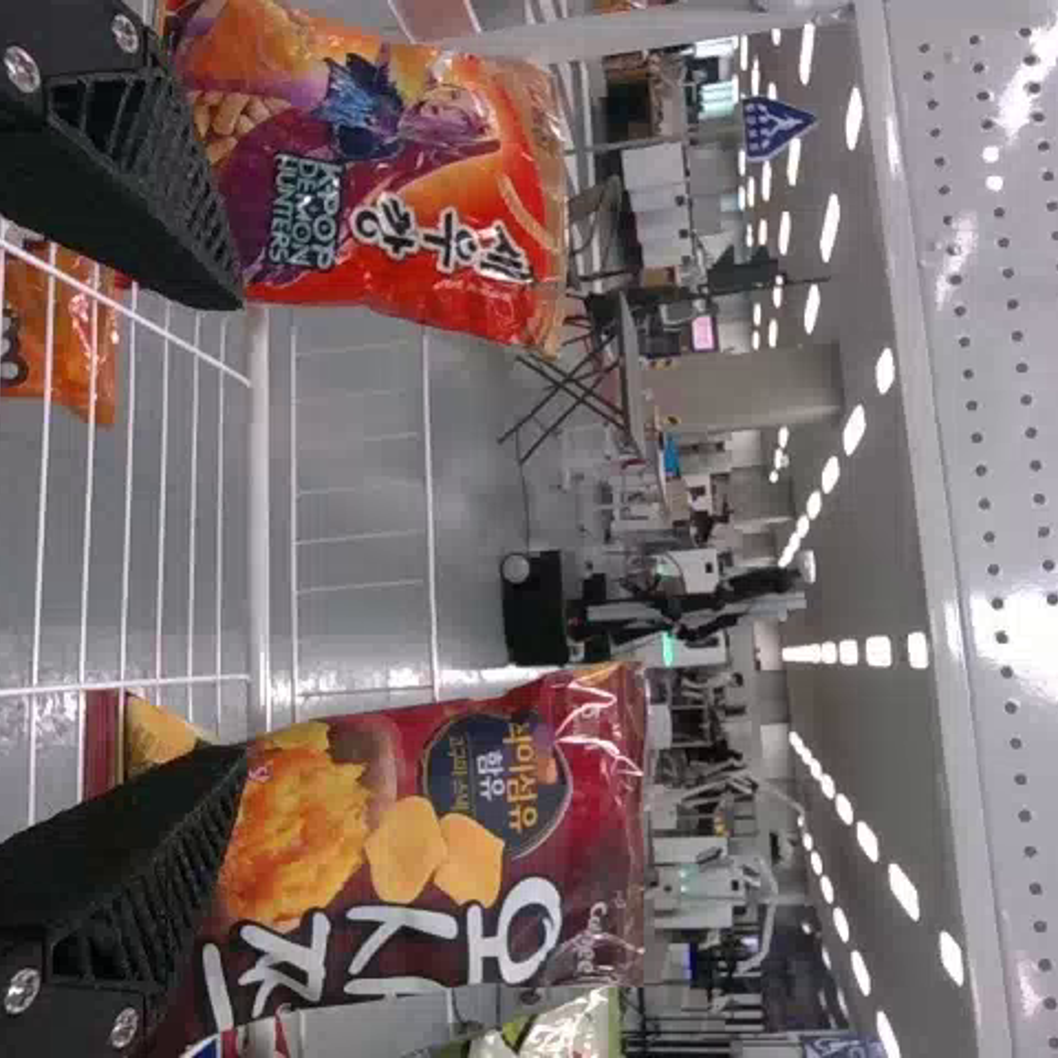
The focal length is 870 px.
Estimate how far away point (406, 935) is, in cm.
35.7
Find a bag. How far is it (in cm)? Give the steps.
Position in the image: (446, 843)
Edge pixels: (376, 715), (419, 991)
Size in pixels = sqrt((419 - 376)^2 + (991 - 715)^2) = 279 px
True size: about 11.7 cm
Depth = focal length * true size / size in pixels = 870 * 11.7 / 279 = 36.5 cm
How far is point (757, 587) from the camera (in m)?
4.402
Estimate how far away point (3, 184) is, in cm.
12.3
